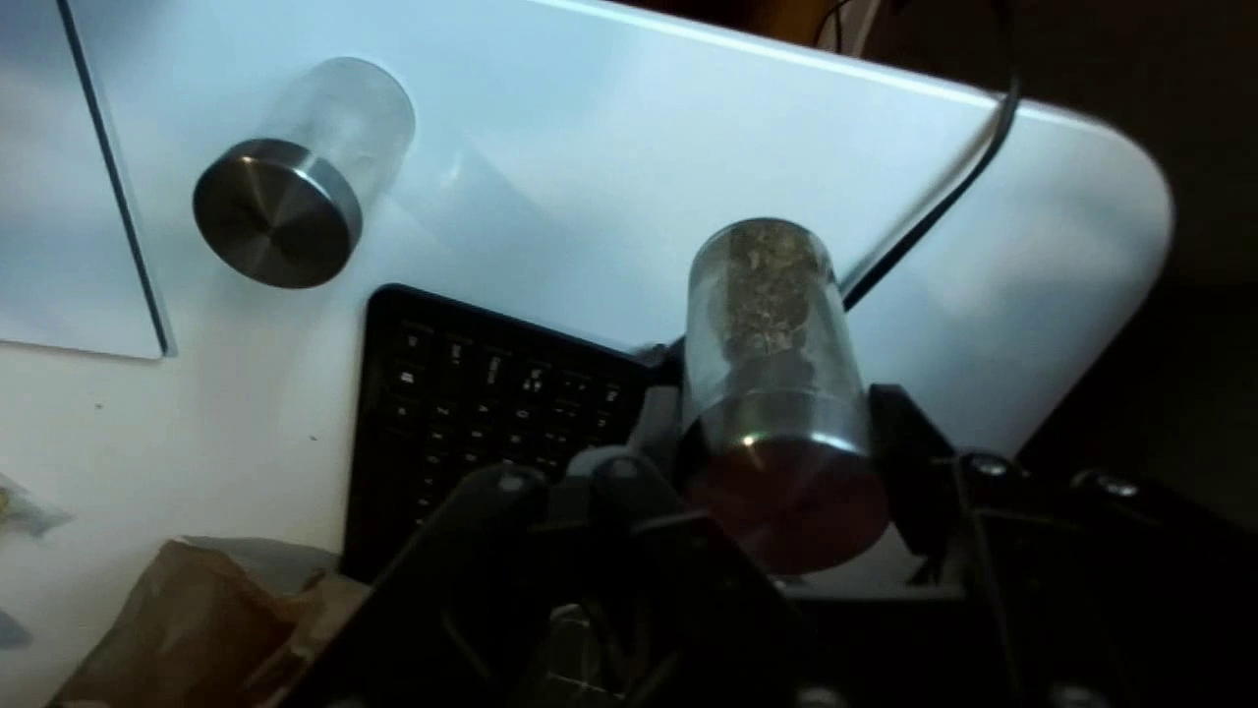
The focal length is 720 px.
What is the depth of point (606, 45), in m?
0.27
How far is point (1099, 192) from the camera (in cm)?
30.6
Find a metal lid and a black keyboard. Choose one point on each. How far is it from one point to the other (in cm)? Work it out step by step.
Metal lid: pixel (277, 212), depth ≈ 21.0 cm
Black keyboard: pixel (486, 391), depth ≈ 35.5 cm
Offset in the image plane ≈ 6.7 cm
Depth offset = 35.5 - 21.0 = 14.5 cm
Straight-line distance = sqrt(offset in the image plane^2 + depth offset^2) = sqrt(6.7^2 + 14.5^2) = 16.0 cm
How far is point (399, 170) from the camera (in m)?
0.30
